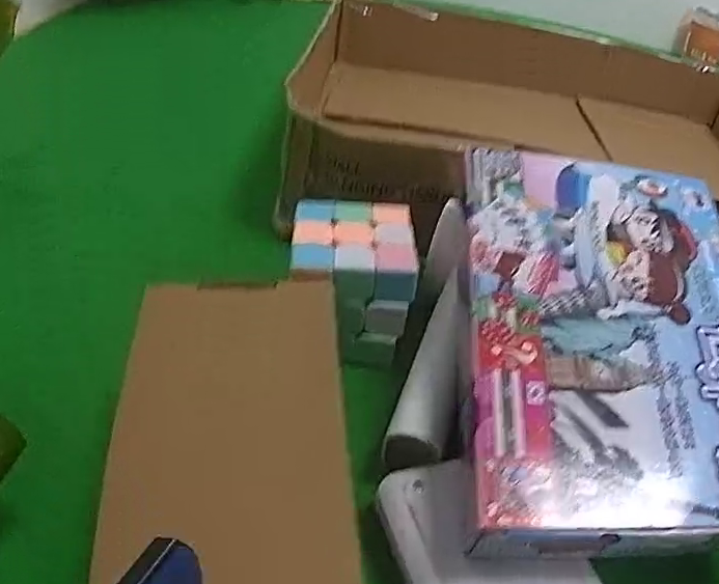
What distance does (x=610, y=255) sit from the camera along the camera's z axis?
0.249m

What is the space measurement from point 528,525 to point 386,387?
0.427ft

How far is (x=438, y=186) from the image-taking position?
340mm

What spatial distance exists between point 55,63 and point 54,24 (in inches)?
9.05

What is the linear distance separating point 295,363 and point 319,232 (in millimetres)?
92

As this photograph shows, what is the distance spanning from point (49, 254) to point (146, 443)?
0.237 meters

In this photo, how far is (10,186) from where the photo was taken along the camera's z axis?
1.443 ft

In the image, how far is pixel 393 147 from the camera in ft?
1.092

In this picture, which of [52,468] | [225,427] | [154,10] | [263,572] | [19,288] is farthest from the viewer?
[154,10]

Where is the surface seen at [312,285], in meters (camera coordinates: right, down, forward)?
(-0.018, -0.003, 0.252)

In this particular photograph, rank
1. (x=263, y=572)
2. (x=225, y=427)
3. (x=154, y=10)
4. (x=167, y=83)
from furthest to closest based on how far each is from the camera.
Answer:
(x=154, y=10) > (x=167, y=83) > (x=225, y=427) > (x=263, y=572)

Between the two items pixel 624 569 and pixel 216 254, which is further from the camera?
pixel 216 254

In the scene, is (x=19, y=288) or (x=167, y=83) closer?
(x=19, y=288)

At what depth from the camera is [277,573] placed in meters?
0.154

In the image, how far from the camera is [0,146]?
496 millimetres

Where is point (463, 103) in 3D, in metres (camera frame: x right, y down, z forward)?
(0.091, -0.174, 0.563)

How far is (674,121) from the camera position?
588 mm

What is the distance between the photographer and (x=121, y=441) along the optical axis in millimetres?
186

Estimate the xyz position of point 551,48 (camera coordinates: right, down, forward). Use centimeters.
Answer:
(17.9, -24.3, 57.4)

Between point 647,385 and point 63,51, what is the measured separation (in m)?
0.778

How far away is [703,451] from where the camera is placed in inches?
7.60

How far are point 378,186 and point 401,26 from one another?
30.9 centimetres
